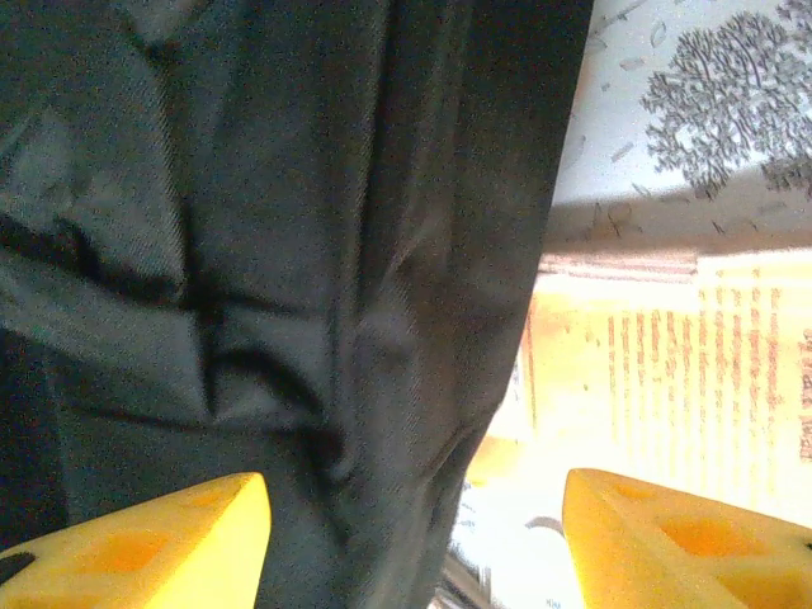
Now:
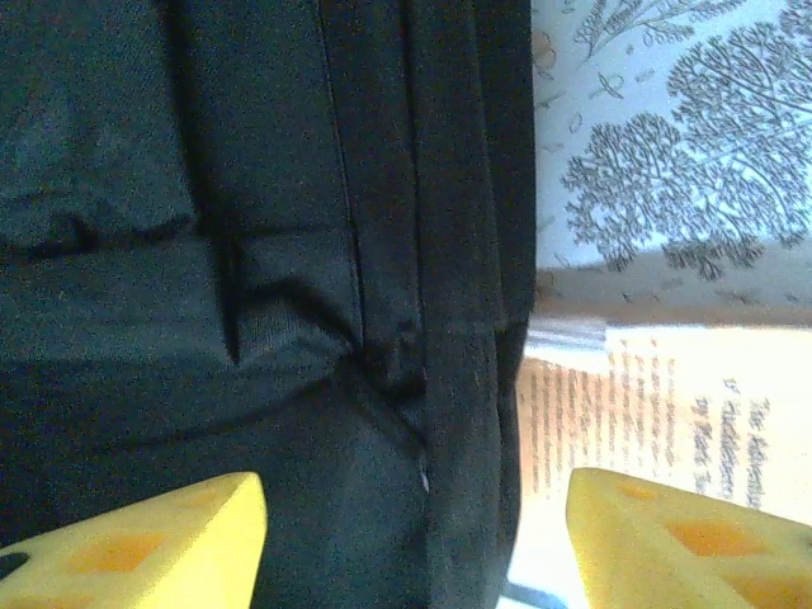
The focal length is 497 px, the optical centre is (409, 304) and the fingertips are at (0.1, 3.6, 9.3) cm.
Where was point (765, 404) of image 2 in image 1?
out of view
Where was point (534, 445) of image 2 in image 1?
[613, 393]
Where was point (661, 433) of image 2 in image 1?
[761, 373]
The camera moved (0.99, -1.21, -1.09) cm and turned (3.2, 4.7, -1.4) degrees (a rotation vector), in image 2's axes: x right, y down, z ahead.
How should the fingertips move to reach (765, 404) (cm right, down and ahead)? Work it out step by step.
In image 1: out of view, so can't triangulate
Estimated depth ≈ 16.1 cm
Right of the camera ≈ 11.7 cm
Down from the camera ≈ 3.3 cm
Offset = (right, down, depth) − fingertips = (11.7, 3.3, 16.1) − (0.1, 3.6, 9.3) = (11.6, -0.3, 6.8) cm
Between the fingers? no
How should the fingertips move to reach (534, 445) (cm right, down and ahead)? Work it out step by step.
In image 1: (613, 393)
Lens distortion: small
Corrected for the turn = (613, 393) rotated by (-3.2, -4.7, 1.4) degrees = (566, 423)
Disparity in x = 566 − 534 = 32 px
Pixels from centre = 566 − 409 = 157 px
Depth = (focal length × move right − pixels from centre × move ahead) ÷ disparity = (497 × 0.99 − 157 × (-1.09)) ÷ 32 = (492.03 − (-171.13)) ÷ 32 = 663.16 ÷ 32 = 20.7 cm
Right of the camera = (x − centre x) × depth ÷ focal length = (534 − 409) × 20.7 ÷ 497 = 5.2 cm
Down from the camera = (y − centre y) × depth ÷ focal length = (445 − 304) × 20.7 ÷ 497 = 5.9 cm
Offset = (right, down, depth) − fingertips = (5.2, 5.9, 20.7) − (0.1, 3.6, 9.3) = (5.1, 2.3, 11.4) cm
Between the fingers? no
